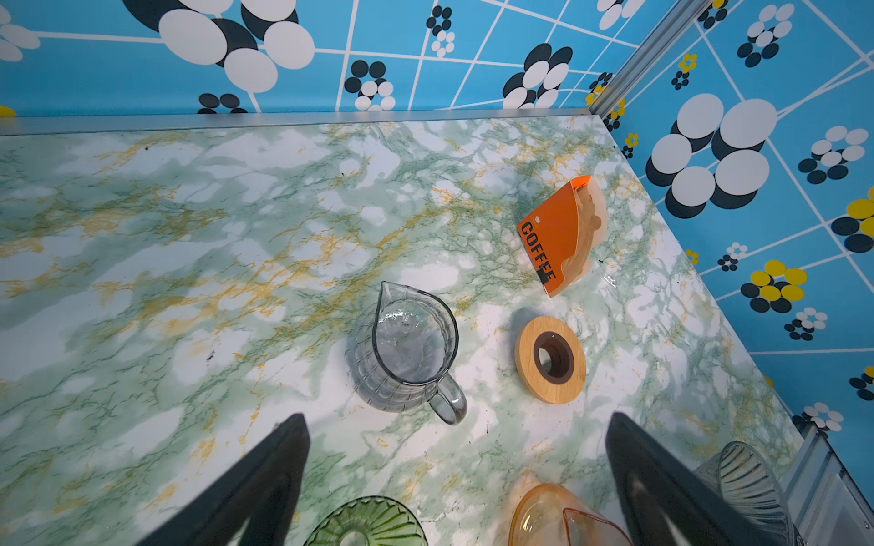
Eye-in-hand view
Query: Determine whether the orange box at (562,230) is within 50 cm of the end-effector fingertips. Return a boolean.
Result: true
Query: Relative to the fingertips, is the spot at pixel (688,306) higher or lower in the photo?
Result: higher
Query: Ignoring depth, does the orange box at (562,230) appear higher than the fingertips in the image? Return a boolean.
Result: true
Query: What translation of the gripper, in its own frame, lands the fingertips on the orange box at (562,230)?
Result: right by 14.9 cm / down by 7.3 cm / forward by 31.9 cm
